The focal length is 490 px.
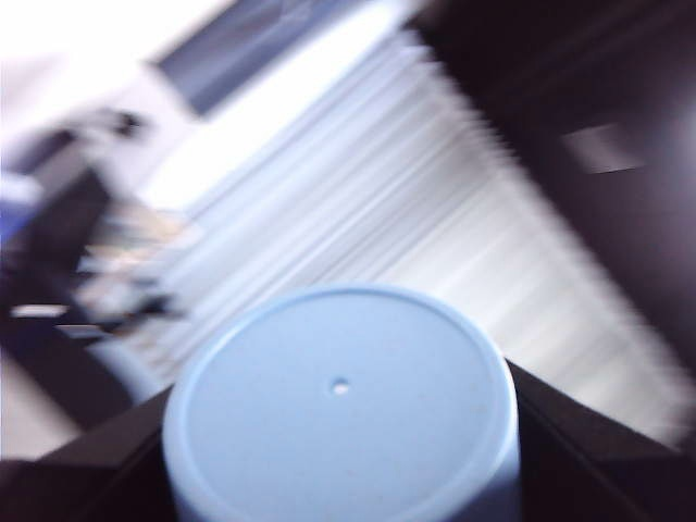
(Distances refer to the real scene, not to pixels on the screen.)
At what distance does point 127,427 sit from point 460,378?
6.0cm

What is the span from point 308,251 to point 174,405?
2995 mm

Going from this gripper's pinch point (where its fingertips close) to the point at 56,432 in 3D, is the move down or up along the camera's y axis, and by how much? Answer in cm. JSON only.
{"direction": "down", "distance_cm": 21.9}

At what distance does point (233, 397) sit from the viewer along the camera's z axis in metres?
0.086

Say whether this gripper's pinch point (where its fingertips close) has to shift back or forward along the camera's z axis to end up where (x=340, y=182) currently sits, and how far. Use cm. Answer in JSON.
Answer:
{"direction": "forward", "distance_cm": 290.3}

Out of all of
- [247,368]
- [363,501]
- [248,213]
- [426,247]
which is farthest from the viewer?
[426,247]

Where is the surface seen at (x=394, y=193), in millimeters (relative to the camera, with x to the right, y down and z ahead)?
(244, -440, 3155)

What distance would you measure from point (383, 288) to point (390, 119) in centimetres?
309.4

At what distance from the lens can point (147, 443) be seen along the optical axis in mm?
84

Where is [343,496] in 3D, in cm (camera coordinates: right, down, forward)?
(-0.2, 3.3, 7.0)

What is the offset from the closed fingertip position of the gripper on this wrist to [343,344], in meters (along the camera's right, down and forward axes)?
(-0.002, -0.011, -0.041)

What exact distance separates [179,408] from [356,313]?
3.6 cm

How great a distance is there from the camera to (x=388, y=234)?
318.6cm

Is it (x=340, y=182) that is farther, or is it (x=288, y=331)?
(x=340, y=182)

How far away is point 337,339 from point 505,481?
36mm

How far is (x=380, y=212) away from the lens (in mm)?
3147

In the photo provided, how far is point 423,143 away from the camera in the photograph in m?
3.162

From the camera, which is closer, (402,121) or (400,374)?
(400,374)

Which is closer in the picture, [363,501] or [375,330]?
[363,501]

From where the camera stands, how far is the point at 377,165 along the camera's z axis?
309.1 cm

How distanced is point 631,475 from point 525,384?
3.6 cm

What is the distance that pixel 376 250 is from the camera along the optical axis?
3.182 meters

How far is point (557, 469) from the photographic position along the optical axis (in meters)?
0.088

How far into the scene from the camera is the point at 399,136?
3.098 m

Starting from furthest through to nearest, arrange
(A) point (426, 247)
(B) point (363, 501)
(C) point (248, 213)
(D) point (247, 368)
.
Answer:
(A) point (426, 247) → (C) point (248, 213) → (D) point (247, 368) → (B) point (363, 501)

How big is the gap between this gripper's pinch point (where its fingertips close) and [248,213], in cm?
286.2

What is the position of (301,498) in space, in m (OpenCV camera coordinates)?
(-0.008, 0.034, 0.070)
